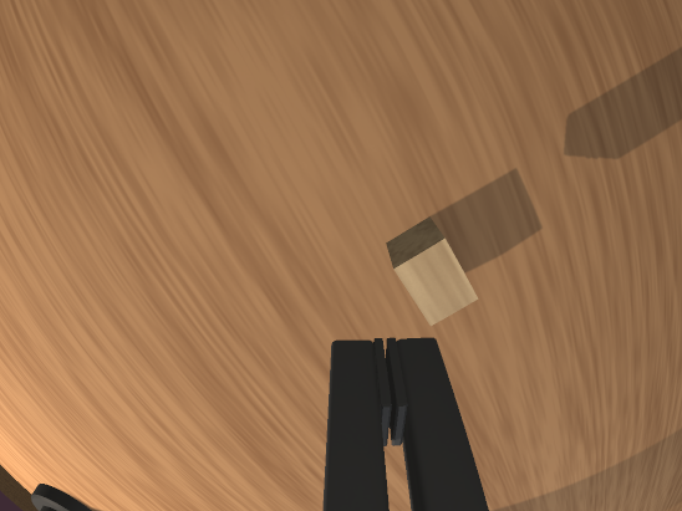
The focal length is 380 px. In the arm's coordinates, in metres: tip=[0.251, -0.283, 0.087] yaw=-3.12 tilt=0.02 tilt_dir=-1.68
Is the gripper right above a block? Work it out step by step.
Block: pixel (429, 271)
Where the gripper would land: (369, 262)
Offset right in the image ≈ 0.020 m
Offset up in the image ≈ 0.008 m (measured parallel to the ground, though from here the point appears below the landing spot)
Image right, in the arm's axes = (cos(yaw), sin(yaw)) = (cos(-3.12), sin(-3.12)) = (-1.000, -0.022)
Image up, in the arm's axes = (-sin(yaw), cos(yaw)) = (0.022, -1.000)
Move = offset right × image right + offset up × image up = 0.020 × (-1.000, -0.022) + 0.008 × (0.022, -1.000) = (-0.020, -0.008) m
New position = tip + move = (0.251, -0.283) + (-0.020, -0.008) = (0.231, -0.291) m
Distance to move = √((-0.020)² + (-0.008)²) = 0.022 m
Lined up (within 0.02 m)? 0.022 ≥ 0.02, so no
